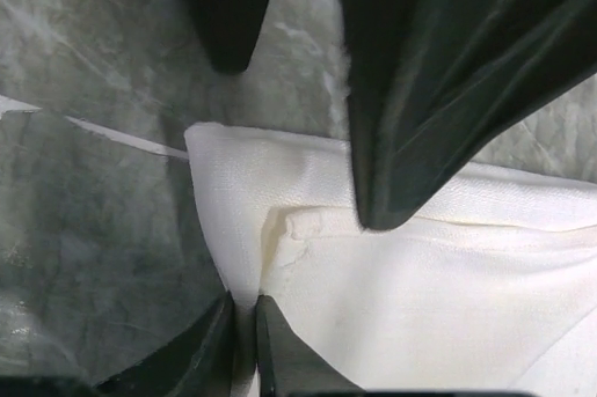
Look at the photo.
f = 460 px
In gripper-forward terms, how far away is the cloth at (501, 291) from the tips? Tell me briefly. About 3.2 cm, forward only.
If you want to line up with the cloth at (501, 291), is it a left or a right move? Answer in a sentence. The answer is right.
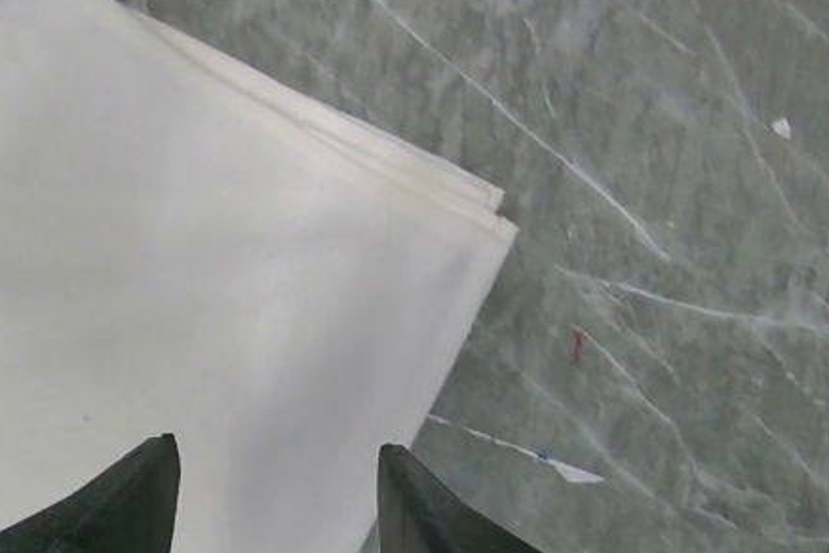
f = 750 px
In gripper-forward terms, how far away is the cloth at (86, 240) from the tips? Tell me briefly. About 14.7 cm, forward only.
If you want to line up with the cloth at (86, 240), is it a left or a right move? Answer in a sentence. The answer is left.
